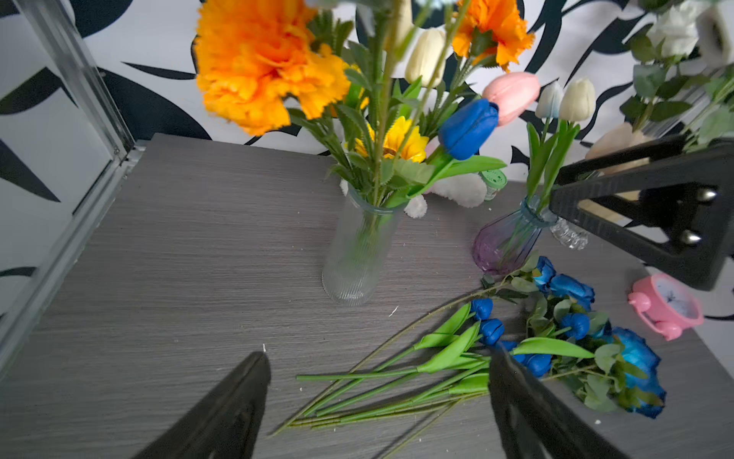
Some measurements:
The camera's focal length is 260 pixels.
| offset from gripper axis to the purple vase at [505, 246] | 22.5 centimeters to the right, 14.5 centimeters down |
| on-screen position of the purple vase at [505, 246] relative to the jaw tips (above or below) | above |
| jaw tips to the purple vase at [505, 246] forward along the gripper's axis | 30.9 centimeters |
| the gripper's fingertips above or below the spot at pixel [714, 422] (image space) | above |
